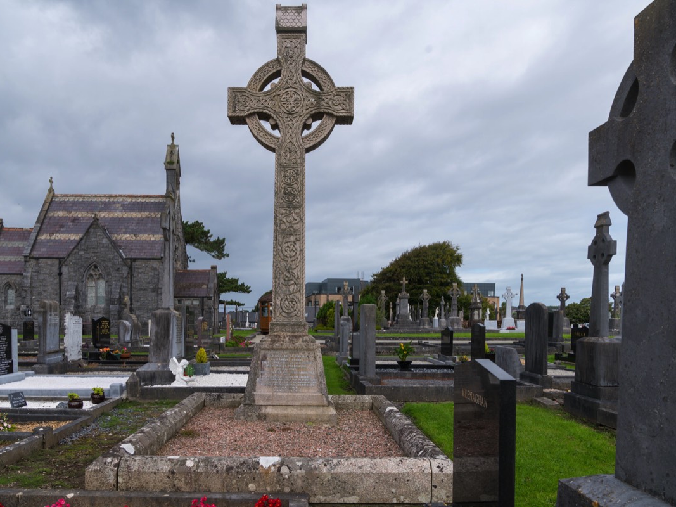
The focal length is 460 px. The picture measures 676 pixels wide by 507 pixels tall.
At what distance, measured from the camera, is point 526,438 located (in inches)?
246

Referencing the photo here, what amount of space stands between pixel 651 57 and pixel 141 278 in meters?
37.2

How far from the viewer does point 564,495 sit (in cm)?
234

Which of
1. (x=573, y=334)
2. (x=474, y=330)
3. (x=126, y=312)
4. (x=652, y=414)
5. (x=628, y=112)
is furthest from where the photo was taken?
(x=126, y=312)

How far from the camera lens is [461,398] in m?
3.11

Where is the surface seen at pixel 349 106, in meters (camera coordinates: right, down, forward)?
(0.16, -2.18, 6.86)

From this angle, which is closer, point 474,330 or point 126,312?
point 474,330

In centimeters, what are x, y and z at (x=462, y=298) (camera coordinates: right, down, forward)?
(1347, 482, 5057)

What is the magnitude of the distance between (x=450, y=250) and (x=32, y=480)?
52205 millimetres

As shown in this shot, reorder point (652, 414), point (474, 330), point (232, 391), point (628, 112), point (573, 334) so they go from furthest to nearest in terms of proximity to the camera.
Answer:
point (573, 334) > point (474, 330) > point (232, 391) > point (628, 112) > point (652, 414)

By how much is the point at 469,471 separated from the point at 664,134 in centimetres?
212

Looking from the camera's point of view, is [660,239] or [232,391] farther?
[232,391]

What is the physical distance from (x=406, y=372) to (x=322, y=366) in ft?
20.0

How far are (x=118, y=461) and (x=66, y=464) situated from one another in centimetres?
167

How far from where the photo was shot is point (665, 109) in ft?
7.06

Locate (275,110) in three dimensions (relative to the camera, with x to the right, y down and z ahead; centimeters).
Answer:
(-93, -212, 687)

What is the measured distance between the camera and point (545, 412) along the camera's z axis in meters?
8.12

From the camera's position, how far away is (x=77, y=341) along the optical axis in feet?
50.8

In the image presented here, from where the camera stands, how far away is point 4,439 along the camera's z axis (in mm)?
5816

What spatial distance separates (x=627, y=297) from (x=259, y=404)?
4888 millimetres

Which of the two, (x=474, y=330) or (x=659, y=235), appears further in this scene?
(x=474, y=330)

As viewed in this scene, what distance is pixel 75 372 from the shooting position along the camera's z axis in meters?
13.6

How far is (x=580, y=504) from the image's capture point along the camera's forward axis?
2.20m
